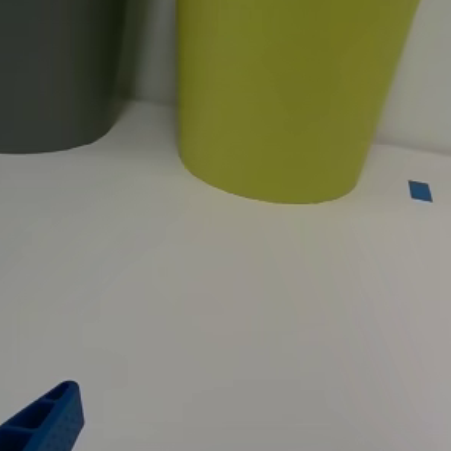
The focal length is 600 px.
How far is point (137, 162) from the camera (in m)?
0.479
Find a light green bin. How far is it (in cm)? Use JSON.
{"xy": [294, 9], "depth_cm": 38.1}
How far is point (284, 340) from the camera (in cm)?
32.1
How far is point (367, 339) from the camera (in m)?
0.335
